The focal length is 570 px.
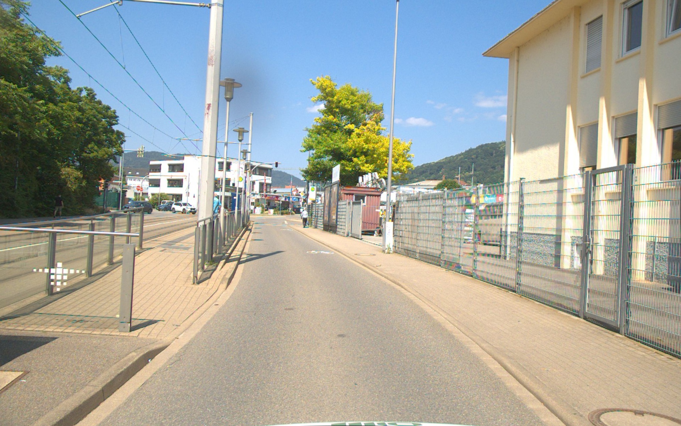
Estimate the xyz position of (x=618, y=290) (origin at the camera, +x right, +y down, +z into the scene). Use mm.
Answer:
(3579, 1010, 7533)

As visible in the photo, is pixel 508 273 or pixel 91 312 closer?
pixel 91 312

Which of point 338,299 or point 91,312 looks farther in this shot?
point 338,299

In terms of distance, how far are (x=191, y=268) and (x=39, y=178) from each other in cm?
3946

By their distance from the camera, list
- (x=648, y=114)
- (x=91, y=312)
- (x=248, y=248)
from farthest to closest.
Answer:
1. (x=248, y=248)
2. (x=648, y=114)
3. (x=91, y=312)

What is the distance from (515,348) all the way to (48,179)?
4685cm

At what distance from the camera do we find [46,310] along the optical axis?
746 centimetres

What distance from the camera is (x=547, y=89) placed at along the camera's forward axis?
1799 cm

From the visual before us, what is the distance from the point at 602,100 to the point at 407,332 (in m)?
10.3

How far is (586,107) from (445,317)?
9.82 m

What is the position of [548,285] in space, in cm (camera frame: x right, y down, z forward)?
(340, 123, 964)

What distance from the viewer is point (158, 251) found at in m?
15.1

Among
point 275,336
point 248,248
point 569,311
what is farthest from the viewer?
point 248,248

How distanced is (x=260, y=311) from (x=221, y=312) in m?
0.59

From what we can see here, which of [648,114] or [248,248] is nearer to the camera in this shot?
[648,114]

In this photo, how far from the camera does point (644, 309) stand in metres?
6.91

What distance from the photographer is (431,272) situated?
1428 centimetres

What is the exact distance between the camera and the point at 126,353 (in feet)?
17.7

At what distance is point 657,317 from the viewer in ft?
21.8

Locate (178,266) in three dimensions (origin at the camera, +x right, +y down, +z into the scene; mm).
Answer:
(-3618, 1182, 12393)

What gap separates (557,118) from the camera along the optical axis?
17277 millimetres

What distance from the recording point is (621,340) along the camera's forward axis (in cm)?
691

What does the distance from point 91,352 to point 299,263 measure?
432 inches
